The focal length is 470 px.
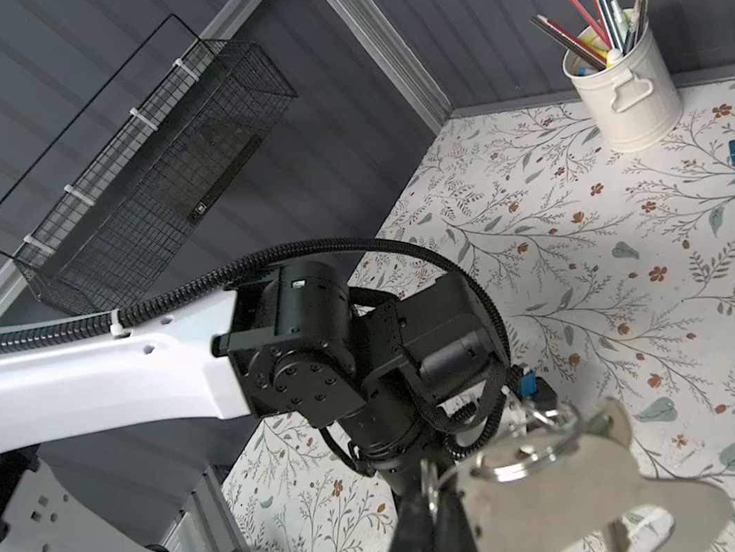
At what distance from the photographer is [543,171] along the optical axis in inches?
23.74

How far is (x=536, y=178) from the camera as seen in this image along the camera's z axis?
0.606 meters

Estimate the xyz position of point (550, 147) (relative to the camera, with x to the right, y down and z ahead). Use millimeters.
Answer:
(258, -169, 618)

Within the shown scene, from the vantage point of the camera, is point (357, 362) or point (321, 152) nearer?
point (357, 362)

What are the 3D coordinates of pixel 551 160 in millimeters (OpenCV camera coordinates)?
(252, -148, 602)

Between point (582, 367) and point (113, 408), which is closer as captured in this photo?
point (113, 408)

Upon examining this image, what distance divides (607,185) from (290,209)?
0.514 metres

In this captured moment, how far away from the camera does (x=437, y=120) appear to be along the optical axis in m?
0.910

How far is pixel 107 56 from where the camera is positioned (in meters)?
0.670

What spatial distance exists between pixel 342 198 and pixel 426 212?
0.583 ft

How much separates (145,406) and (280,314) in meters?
0.088

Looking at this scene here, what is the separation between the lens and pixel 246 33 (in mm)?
745

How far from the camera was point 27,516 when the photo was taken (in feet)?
1.218

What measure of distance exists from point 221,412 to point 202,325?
0.048m

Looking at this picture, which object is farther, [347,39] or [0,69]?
[347,39]

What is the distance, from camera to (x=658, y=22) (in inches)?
19.72

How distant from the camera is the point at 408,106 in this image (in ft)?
2.958
